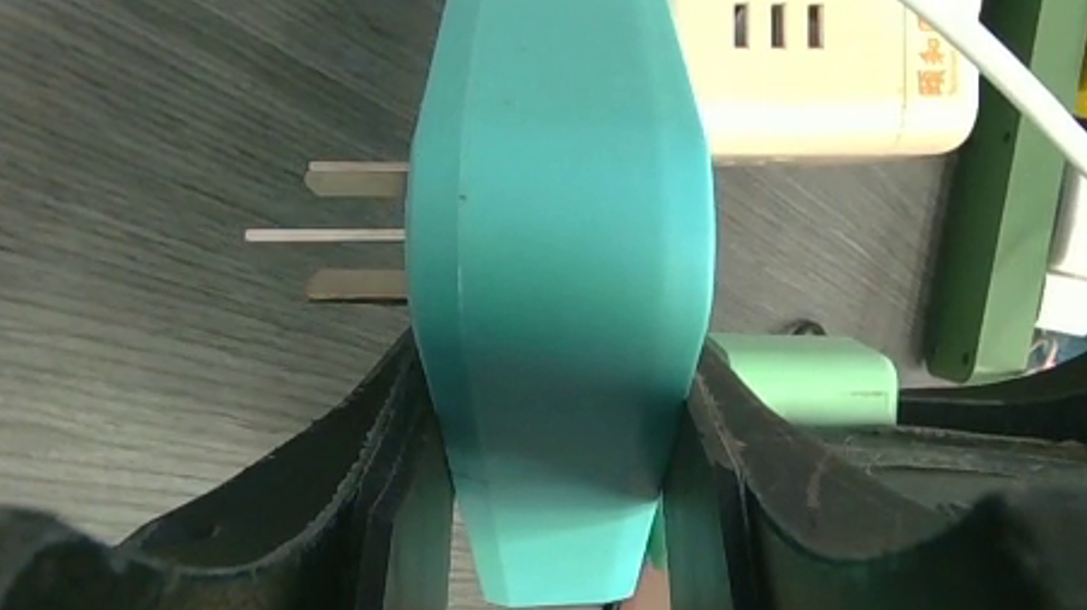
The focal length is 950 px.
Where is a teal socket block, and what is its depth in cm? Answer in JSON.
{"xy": [560, 186], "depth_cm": 9.3}
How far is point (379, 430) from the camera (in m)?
0.098
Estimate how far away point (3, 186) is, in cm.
15.2
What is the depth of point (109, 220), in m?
0.166
